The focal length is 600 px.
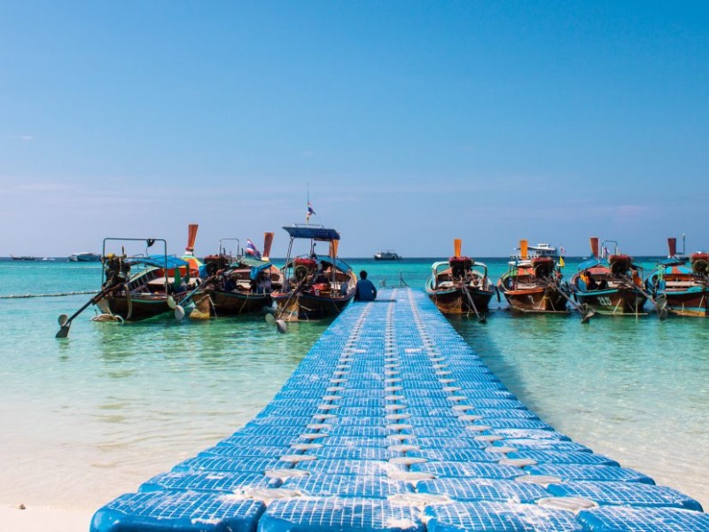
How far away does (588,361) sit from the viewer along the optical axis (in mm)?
12961

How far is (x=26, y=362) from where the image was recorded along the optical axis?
12766 millimetres

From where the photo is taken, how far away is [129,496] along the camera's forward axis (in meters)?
2.85

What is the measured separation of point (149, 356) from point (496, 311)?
617 inches

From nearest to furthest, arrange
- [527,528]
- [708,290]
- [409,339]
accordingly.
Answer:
[527,528] < [409,339] < [708,290]

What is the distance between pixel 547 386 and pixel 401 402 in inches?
222

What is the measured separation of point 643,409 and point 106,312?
17.1 meters

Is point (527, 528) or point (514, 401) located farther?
point (514, 401)

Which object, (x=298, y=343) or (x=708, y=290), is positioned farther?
(x=708, y=290)

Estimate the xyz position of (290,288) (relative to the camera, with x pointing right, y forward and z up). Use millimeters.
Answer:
(-2309, 21391, -812)

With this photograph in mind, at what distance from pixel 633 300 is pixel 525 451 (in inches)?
801

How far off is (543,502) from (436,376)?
4121 mm

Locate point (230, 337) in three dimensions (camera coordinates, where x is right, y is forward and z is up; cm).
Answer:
(-352, 1695, -203)

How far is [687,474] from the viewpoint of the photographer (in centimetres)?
607

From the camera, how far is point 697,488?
225 inches

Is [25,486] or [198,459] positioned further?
[25,486]

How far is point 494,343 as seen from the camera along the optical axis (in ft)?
52.9

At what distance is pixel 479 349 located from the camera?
15.1 metres

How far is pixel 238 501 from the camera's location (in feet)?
9.27

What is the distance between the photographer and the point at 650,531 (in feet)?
8.00

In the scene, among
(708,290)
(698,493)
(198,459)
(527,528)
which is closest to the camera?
(527,528)

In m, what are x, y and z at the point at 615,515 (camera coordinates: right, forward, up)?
(1.16, 2.64, -1.11)

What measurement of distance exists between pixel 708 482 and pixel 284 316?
1552 centimetres
